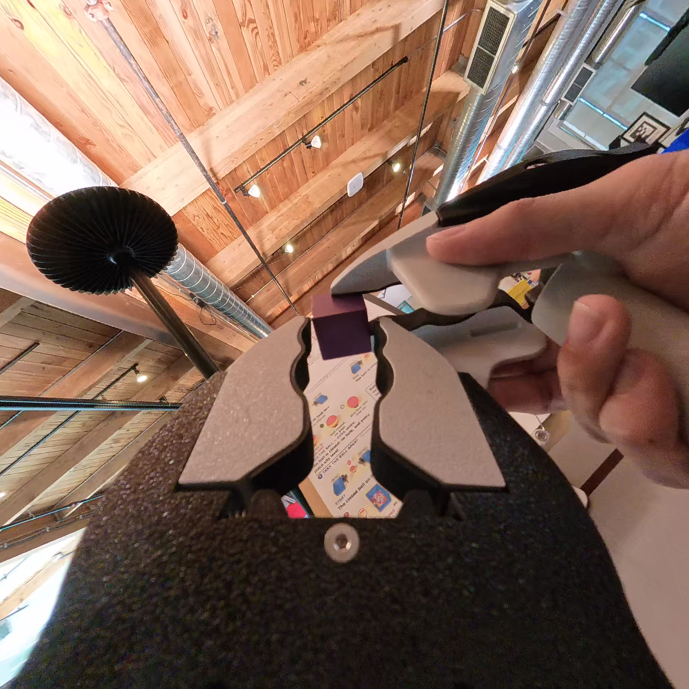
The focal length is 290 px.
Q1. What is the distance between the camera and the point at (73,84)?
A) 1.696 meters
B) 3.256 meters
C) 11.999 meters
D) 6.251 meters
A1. A

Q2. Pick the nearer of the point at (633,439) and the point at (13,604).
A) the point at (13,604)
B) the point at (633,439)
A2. B

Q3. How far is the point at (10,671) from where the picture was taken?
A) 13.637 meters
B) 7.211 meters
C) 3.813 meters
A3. C

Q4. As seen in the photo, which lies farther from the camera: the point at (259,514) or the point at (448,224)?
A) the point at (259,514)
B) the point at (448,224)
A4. B

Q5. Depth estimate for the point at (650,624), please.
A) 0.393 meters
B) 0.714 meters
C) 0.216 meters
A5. C

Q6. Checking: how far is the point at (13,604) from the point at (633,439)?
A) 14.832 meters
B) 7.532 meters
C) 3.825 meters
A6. B

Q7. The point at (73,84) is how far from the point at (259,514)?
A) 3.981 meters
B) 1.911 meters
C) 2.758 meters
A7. C

